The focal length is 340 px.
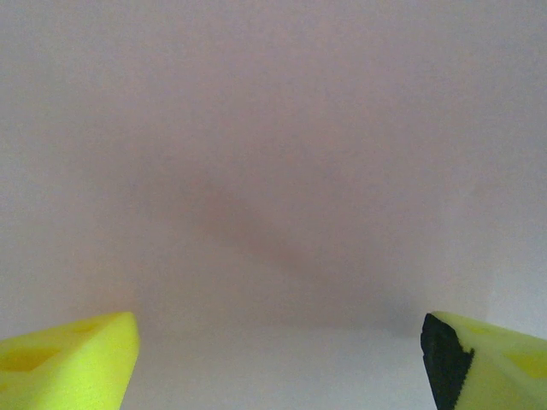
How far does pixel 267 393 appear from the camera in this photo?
0.349 feet

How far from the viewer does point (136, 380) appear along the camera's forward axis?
0.11 meters

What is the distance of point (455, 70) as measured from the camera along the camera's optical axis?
8.7cm

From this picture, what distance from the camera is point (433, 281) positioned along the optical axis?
0.10 m

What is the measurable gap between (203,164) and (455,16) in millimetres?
75

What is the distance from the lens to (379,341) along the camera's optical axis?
10.2 cm

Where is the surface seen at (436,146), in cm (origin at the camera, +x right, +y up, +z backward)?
(4.5, 1.6, -9.1)

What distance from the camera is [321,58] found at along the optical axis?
3.41 inches

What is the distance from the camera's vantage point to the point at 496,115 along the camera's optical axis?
0.292 ft

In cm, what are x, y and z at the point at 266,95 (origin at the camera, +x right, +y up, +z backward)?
(-0.1, 2.9, -8.8)

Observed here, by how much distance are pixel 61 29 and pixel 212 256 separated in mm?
72

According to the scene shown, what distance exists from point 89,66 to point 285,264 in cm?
7.5

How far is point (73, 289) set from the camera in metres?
0.10

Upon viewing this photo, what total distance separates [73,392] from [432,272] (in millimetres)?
95

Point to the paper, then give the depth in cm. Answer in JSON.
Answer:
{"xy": [273, 170], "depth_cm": 9.2}
